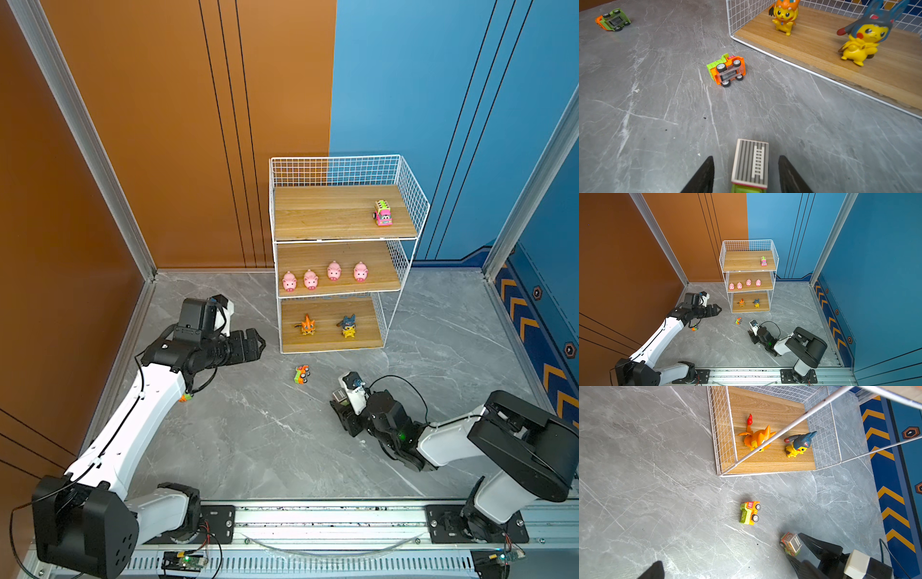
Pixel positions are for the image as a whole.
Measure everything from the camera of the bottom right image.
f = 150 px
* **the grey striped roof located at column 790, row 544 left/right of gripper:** right
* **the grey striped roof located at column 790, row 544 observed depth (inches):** 12.3
